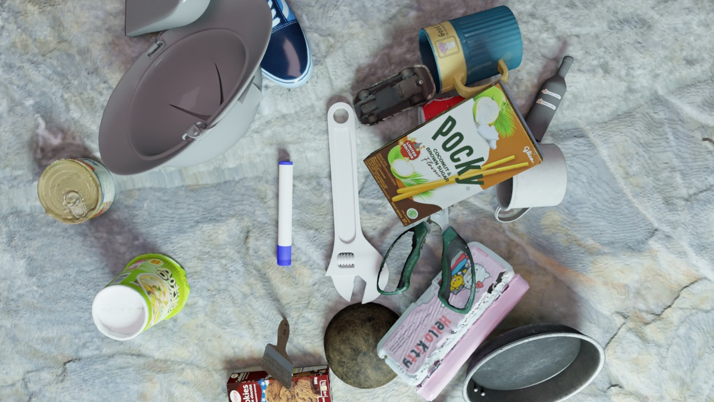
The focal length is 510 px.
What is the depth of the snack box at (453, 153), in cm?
61.5
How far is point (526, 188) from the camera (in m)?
0.626
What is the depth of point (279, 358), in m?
0.651
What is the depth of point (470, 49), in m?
0.585
